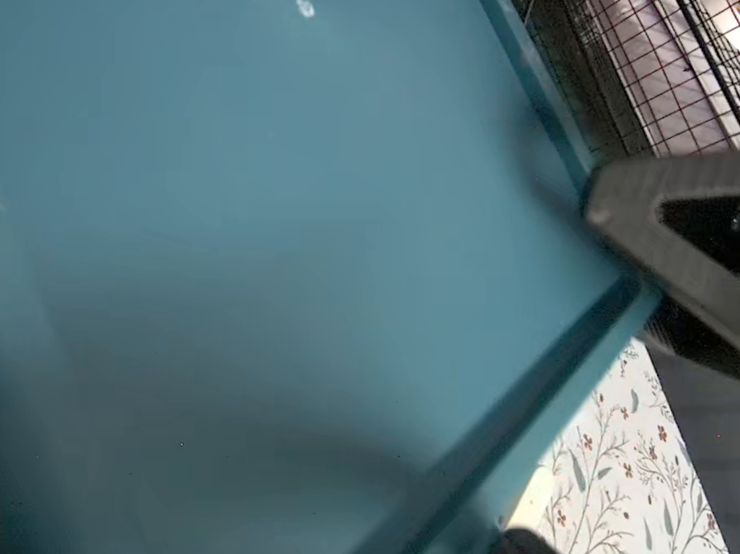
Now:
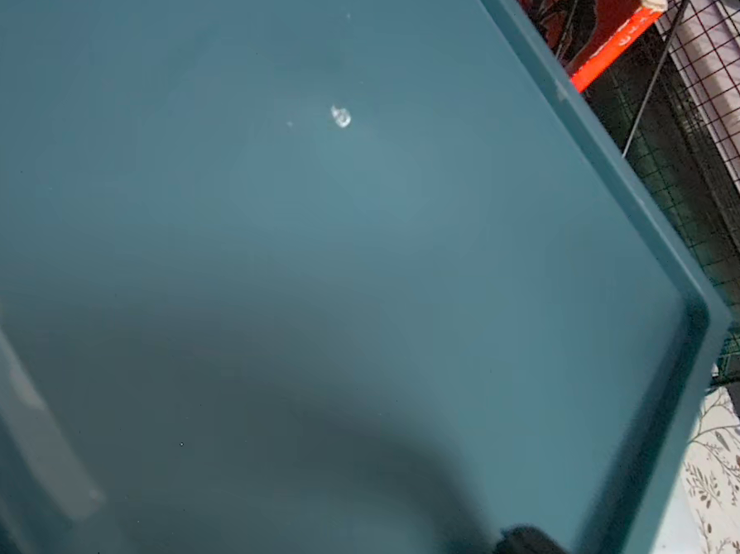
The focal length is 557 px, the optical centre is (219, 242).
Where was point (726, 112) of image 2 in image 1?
[609, 3]
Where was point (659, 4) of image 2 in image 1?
out of view
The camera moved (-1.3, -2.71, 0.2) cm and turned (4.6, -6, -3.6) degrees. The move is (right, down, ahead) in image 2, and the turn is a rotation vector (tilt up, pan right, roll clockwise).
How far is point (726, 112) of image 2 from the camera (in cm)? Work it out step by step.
In image 1: (609, 3)
Lens distortion: small, but non-square pixels can throw off triangulation
Estimated depth ≈ 37.7 cm
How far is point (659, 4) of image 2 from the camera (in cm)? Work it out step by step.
In image 1: out of view, so can't triangulate
Estimated depth ≈ 24.6 cm
